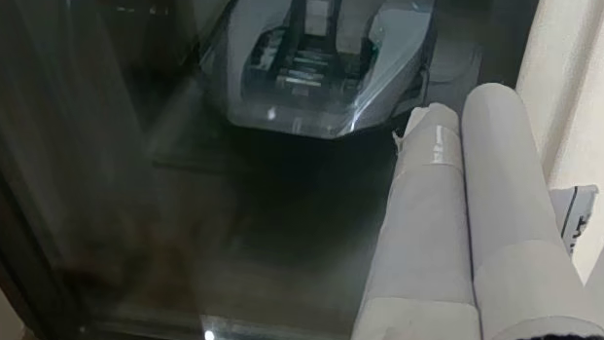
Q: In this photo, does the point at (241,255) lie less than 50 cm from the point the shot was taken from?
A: nope
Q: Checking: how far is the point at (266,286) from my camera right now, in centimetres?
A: 112.0 cm
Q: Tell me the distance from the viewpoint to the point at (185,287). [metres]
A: 1.184 m
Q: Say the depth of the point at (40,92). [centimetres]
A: 86.6 cm
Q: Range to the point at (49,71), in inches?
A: 32.8 in
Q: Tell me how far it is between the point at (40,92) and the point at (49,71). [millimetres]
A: 44 mm
